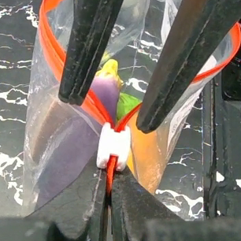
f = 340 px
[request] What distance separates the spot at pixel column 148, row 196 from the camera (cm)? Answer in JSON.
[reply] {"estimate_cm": 9.7}
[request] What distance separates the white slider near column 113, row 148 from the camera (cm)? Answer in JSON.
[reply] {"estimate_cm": 11.3}
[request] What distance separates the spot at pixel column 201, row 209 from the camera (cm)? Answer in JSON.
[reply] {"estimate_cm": 39.6}
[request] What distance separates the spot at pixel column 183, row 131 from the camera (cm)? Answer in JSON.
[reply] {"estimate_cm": 45.3}
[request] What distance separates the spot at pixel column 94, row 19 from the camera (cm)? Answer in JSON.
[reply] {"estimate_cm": 9.0}
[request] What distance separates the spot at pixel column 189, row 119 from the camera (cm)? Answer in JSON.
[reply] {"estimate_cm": 46.6}
